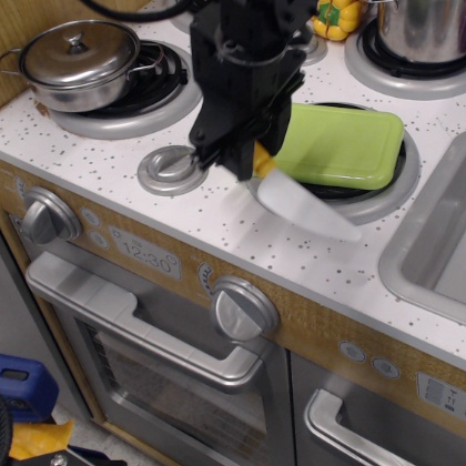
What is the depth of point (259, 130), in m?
0.463
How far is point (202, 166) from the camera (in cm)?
40.3
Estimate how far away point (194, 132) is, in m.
0.389
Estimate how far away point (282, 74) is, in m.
0.420
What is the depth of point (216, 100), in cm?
40.4
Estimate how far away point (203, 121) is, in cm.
39.4
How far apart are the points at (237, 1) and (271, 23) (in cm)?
2.1
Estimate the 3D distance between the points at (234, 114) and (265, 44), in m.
0.054
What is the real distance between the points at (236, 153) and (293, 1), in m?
0.107
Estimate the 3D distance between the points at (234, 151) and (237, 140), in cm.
0.8
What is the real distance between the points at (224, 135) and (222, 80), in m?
0.034
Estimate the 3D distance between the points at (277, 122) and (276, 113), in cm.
1.1
